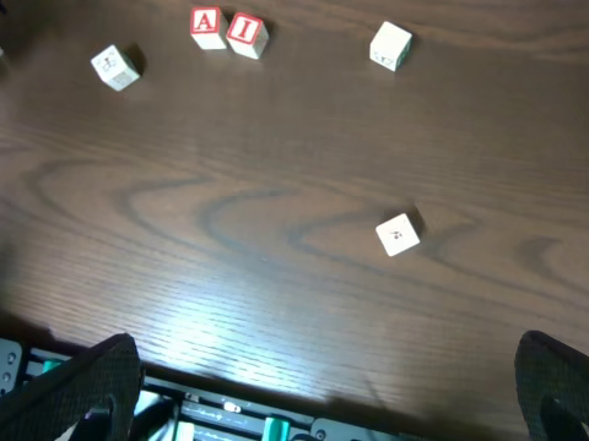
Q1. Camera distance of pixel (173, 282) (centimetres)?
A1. It's about 42.8 centimetres away.

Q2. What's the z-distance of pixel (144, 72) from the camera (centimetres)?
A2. The depth is 45.7 centimetres.

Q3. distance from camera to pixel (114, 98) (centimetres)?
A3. I'd say 46.0 centimetres.

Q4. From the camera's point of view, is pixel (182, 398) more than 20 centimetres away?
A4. yes

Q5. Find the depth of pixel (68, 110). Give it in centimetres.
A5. About 46.8 centimetres.

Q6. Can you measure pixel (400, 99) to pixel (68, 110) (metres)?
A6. My estimate is 0.373 metres.

